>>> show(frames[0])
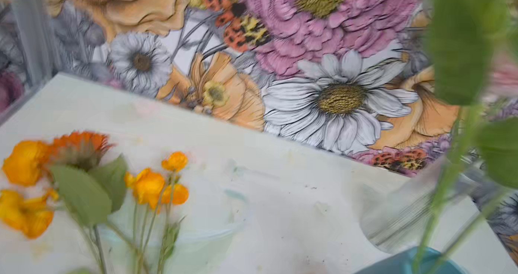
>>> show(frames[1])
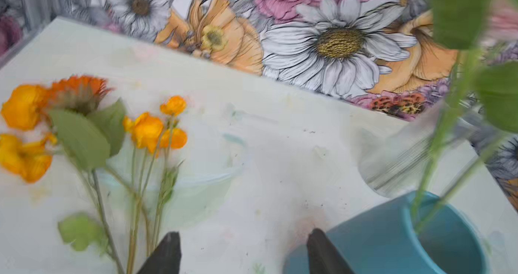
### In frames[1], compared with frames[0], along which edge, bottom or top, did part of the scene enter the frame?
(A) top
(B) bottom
B

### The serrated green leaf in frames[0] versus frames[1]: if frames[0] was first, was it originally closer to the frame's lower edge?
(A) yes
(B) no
A

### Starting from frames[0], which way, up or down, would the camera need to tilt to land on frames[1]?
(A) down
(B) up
A

